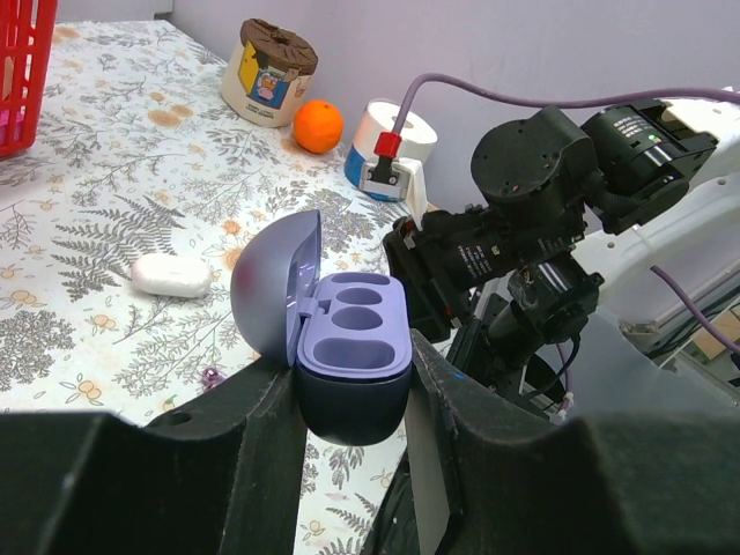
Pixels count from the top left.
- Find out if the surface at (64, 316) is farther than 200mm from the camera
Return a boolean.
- true
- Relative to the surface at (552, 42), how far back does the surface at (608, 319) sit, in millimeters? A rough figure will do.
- The surface at (608, 319) is farther by 134mm.
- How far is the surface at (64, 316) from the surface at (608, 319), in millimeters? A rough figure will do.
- The distance is about 770mm.
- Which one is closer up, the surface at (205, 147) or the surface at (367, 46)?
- The surface at (205, 147).
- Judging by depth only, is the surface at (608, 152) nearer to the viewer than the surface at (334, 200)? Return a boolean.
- true
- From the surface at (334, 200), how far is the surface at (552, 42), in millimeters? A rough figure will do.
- approx 376mm
